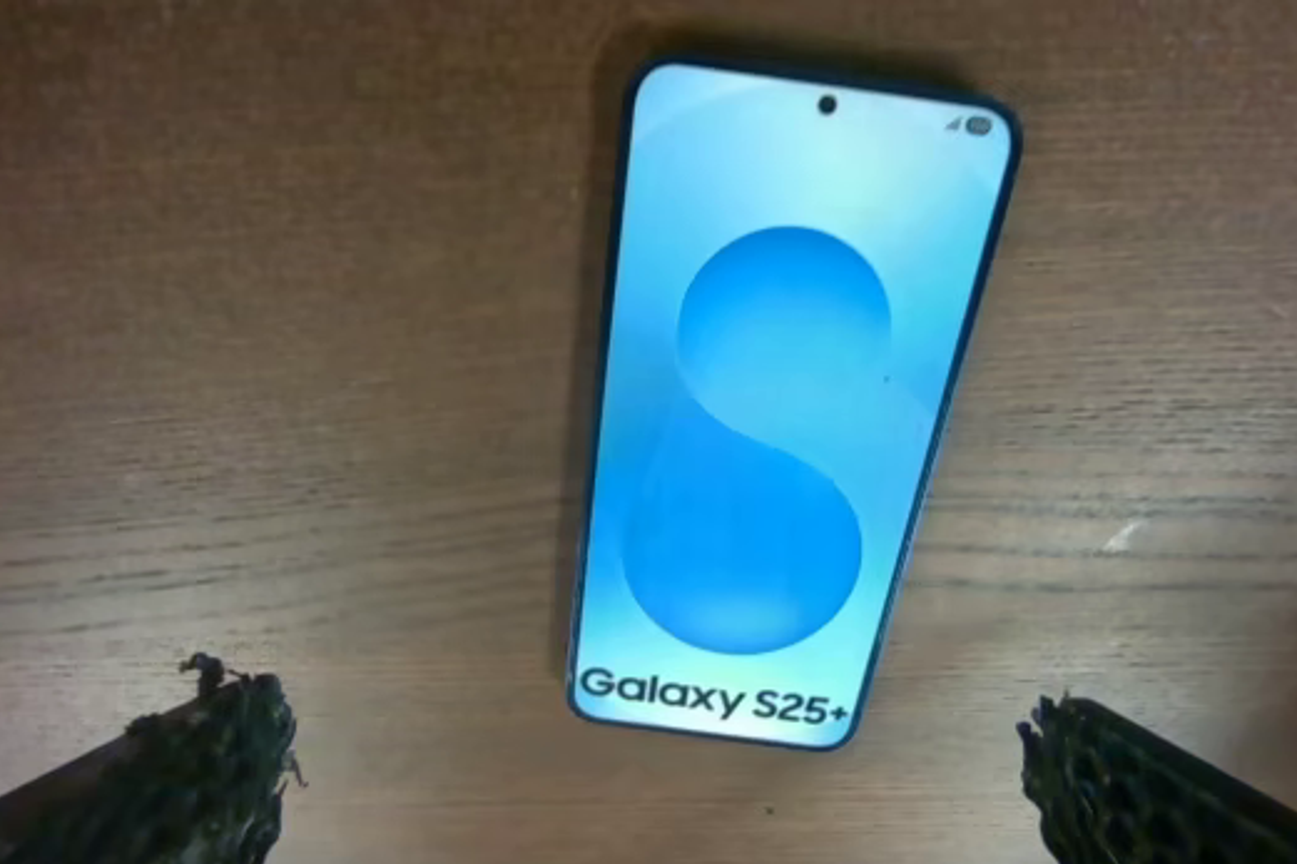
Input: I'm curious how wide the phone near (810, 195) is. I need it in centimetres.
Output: ~7.4cm.
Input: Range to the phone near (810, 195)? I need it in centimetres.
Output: ~15.6cm.
